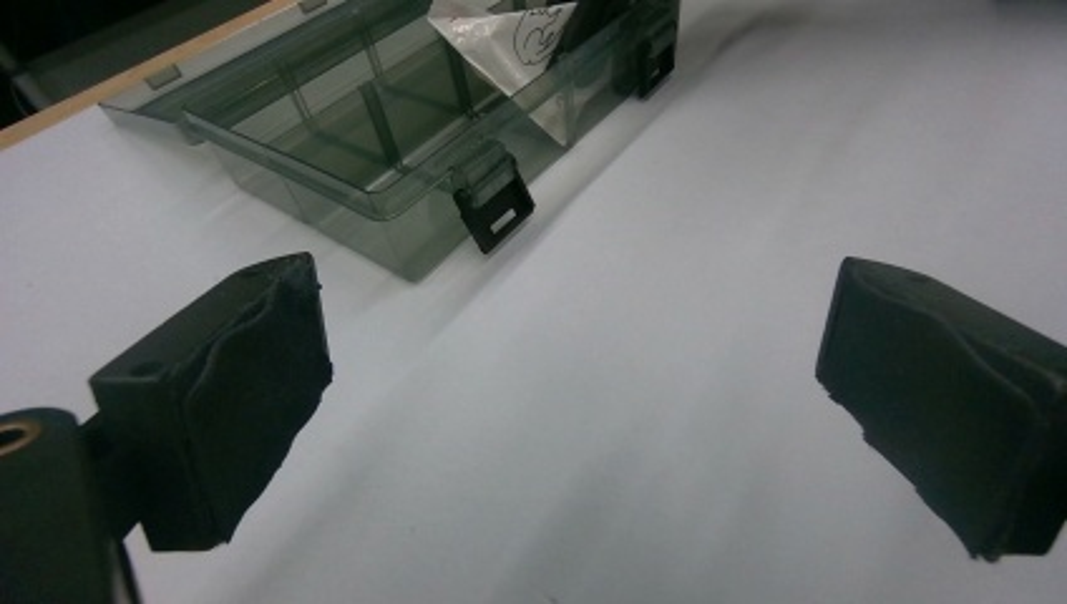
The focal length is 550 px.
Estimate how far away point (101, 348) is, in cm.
19.6
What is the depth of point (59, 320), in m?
0.21
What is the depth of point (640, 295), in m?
0.18
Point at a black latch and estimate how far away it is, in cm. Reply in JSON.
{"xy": [491, 195], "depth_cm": 19.2}
